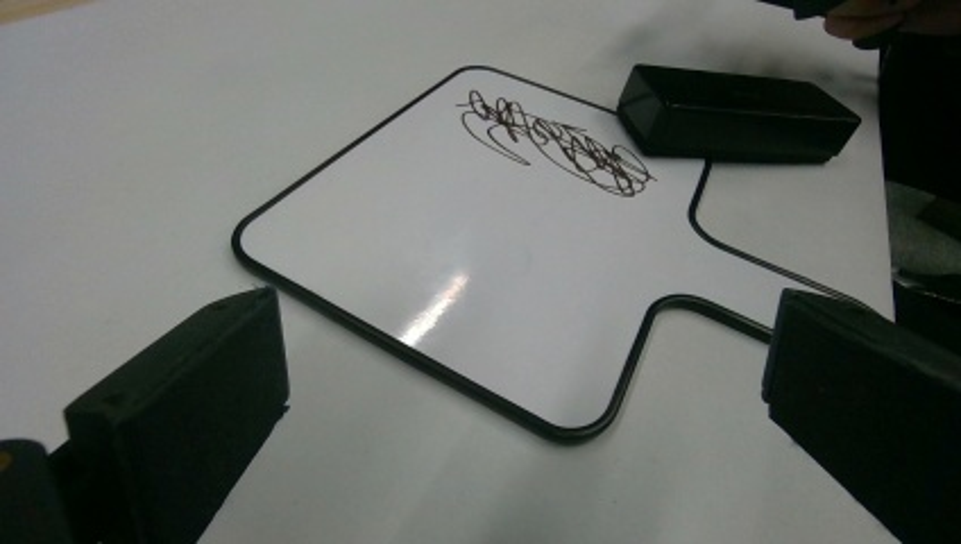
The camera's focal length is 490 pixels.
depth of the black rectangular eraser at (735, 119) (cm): 25.1
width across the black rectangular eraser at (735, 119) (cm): 4.8
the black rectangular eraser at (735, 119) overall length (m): 0.129
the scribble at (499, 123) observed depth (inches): 10.7
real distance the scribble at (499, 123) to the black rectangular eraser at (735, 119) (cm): 12.2
